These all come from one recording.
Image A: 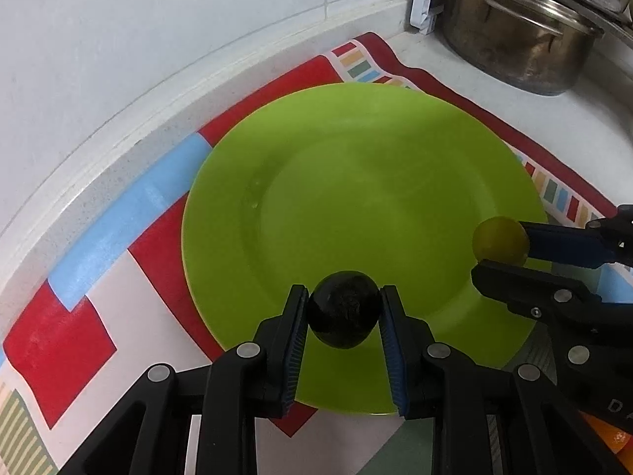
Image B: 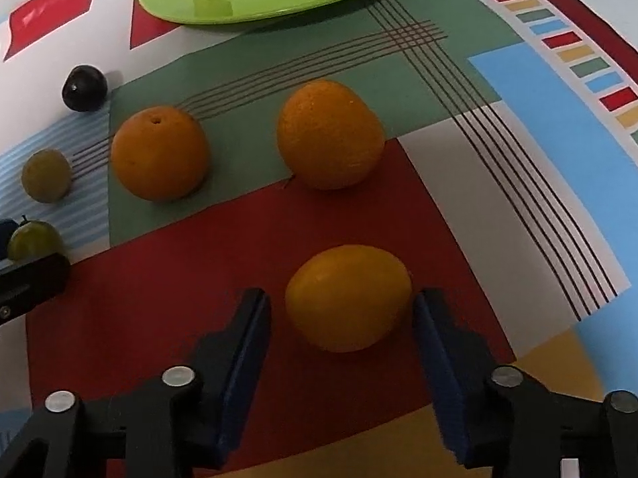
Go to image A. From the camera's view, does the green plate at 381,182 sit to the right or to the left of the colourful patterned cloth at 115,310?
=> right
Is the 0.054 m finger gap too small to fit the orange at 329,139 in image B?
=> No
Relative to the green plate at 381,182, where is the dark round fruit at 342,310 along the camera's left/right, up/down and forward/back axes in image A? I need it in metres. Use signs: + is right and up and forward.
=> (-0.024, -0.055, -0.090)
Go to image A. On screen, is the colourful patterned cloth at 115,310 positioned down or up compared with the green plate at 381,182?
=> down
